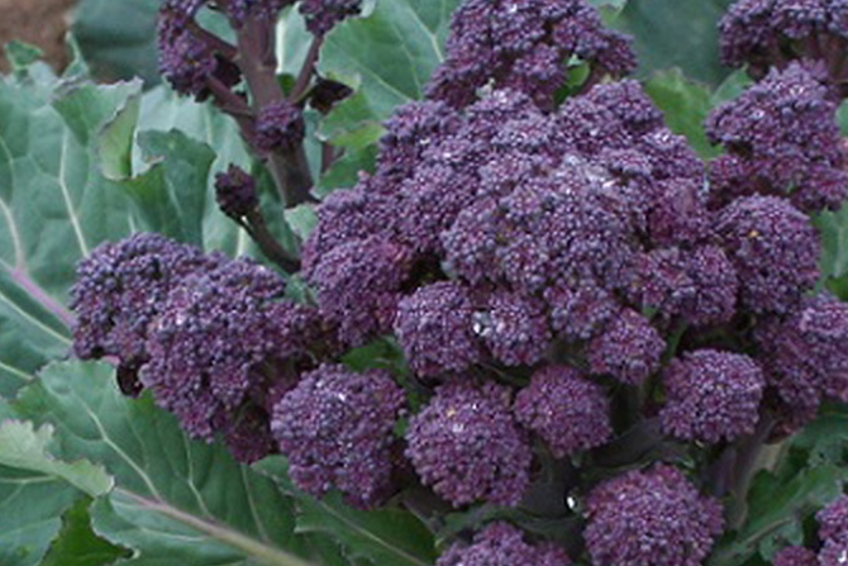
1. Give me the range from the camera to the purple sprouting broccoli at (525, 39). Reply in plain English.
The depth of the purple sprouting broccoli at (525, 39) is 63.6 centimeters.
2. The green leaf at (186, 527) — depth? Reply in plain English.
The green leaf at (186, 527) appears at a camera distance of 65.4 centimeters.
